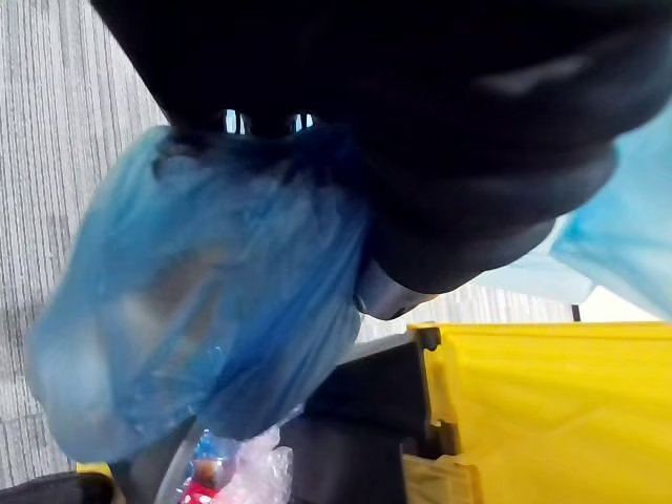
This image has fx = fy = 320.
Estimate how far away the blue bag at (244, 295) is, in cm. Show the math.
Actual size ≈ 7.8 cm
Edges: (56, 295), (352, 295)
Size in the image = 352 − 56 = 296 px
Depth = focal length × actual size ÷ size in the image = 320 × 7.8 ÷ 296 = 8.4 cm
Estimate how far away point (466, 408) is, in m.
0.324
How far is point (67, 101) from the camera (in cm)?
45.0
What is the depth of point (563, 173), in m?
0.061
